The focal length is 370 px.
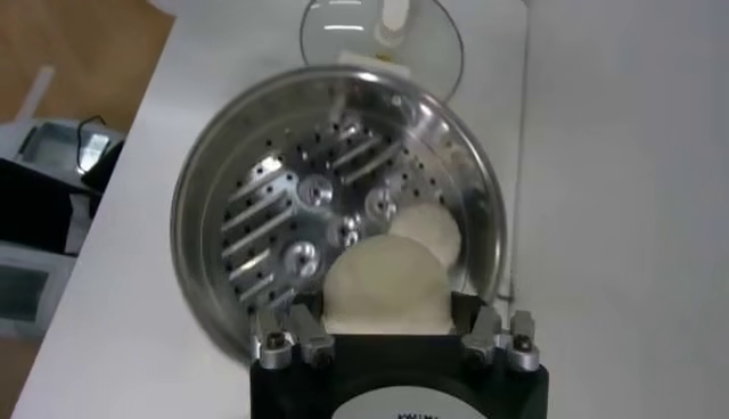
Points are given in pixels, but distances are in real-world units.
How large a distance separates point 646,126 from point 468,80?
0.328 metres

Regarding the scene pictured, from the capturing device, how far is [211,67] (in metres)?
0.581

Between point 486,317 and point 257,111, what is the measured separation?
0.969 feet

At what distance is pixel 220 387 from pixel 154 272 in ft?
0.567

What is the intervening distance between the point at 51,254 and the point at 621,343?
3.816ft

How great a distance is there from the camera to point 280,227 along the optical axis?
15.22 inches

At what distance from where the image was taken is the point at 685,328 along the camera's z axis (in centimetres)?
29.8

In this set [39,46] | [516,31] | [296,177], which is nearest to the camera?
[296,177]

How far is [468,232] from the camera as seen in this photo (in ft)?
1.284

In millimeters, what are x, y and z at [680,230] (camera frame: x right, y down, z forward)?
(268, 17, 318)

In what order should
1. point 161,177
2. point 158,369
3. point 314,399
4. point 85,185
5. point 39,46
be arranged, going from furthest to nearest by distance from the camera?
1. point 39,46
2. point 85,185
3. point 161,177
4. point 158,369
5. point 314,399

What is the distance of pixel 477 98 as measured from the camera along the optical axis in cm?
64.4

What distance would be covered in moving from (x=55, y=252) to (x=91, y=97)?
669mm

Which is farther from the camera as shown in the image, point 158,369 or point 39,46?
point 39,46

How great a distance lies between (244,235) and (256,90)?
14.2cm

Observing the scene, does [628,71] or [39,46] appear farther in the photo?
[39,46]

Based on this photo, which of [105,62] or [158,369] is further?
[105,62]

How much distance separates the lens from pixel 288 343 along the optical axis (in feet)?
0.498

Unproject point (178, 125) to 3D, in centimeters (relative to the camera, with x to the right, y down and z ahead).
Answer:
(-28.1, -12.6, 54.8)

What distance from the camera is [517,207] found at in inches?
23.49

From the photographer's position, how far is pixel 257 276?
1.217 feet

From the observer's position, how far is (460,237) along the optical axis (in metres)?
0.395

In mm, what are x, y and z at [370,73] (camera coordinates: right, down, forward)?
(2, -136, 368)
